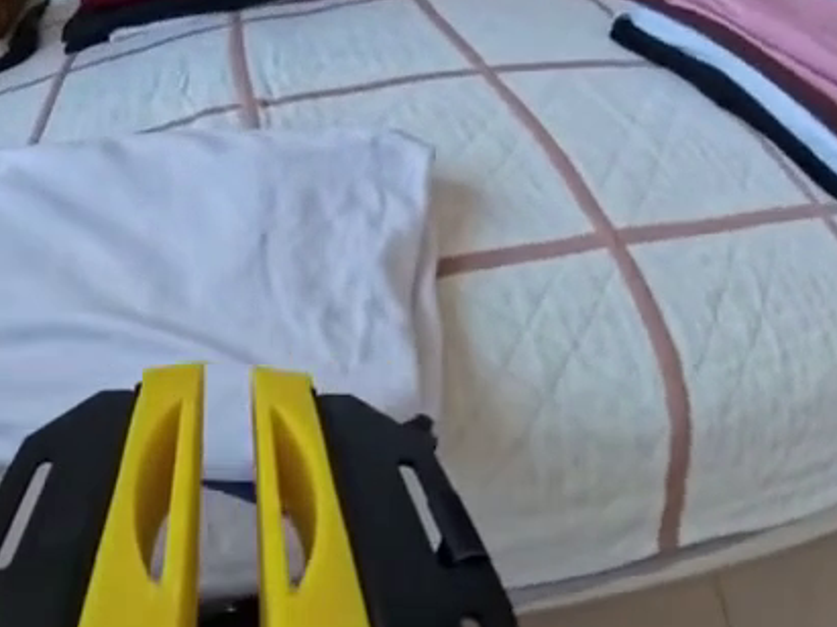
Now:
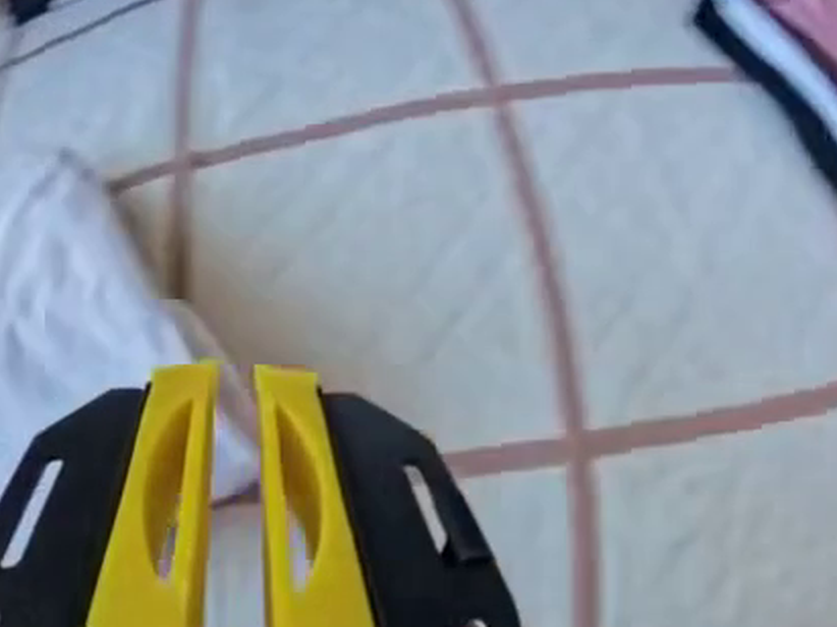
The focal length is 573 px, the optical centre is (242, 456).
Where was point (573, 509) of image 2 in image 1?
[617, 276]
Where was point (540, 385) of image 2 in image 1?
[563, 205]
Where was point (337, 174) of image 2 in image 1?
[376, 106]
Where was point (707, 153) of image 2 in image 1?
[639, 97]
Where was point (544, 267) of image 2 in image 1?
[544, 147]
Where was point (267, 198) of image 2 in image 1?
[322, 119]
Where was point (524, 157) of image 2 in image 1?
[512, 97]
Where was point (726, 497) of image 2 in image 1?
[725, 269]
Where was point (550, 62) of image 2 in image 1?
[518, 56]
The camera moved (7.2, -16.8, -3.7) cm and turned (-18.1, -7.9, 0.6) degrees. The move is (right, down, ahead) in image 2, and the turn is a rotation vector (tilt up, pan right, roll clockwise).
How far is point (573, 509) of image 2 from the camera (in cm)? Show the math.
Same point in image 1: (617, 276)
Lens distortion: too large to triangulate
Depth ≈ 20.0 cm
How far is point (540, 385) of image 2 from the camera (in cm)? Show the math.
Same point in image 1: (563, 205)
Lens distortion: too large to triangulate
Depth ≈ 20.9 cm
